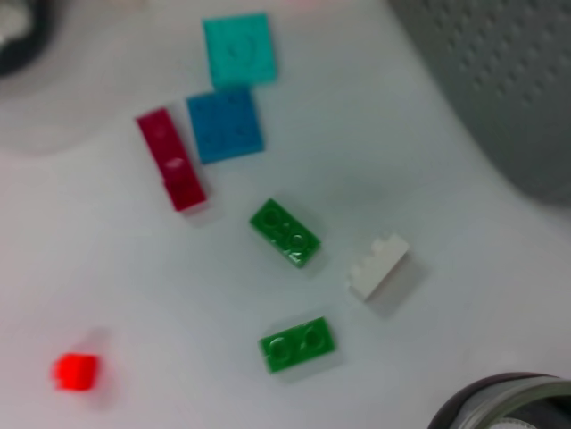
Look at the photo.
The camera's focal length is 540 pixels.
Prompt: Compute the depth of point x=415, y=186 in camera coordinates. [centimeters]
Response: I'd estimate 27.1 centimeters.

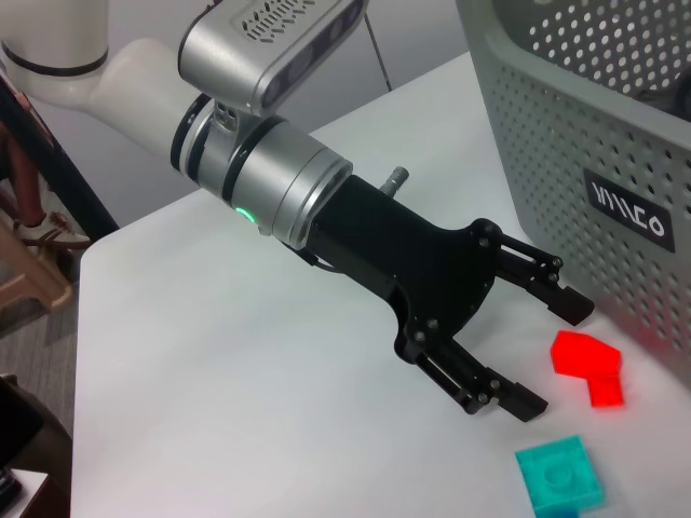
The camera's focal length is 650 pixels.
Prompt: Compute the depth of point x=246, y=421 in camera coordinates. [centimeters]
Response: I'd estimate 41.8 centimeters.

